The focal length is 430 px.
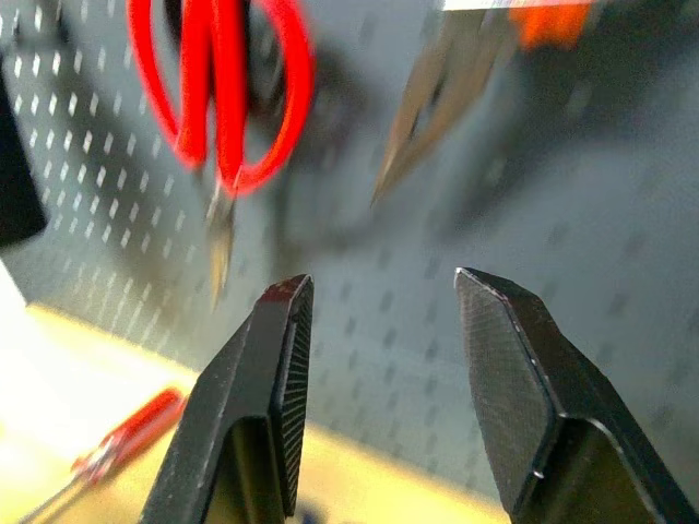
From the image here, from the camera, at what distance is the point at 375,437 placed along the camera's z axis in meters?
0.29

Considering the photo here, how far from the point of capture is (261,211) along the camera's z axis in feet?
0.76

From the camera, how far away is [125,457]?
30.4cm

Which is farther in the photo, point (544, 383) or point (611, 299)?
point (611, 299)

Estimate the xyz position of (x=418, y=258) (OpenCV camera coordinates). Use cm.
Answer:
(3.6, -0.1, 20.4)

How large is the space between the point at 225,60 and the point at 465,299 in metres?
0.12

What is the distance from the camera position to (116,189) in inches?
10.68

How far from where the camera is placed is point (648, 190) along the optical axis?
143 millimetres

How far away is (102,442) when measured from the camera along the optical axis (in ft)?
1.03

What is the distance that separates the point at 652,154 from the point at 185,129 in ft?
0.55

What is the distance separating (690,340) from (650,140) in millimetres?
85

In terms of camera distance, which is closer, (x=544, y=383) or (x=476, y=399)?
(x=544, y=383)

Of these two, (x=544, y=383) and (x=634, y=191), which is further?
(x=634, y=191)

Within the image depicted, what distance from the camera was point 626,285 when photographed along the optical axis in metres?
0.17

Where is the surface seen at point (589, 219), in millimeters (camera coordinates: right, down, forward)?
(91, -15, 158)

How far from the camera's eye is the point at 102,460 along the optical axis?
0.30 m

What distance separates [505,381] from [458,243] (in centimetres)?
12.0

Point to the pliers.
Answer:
[458, 87]
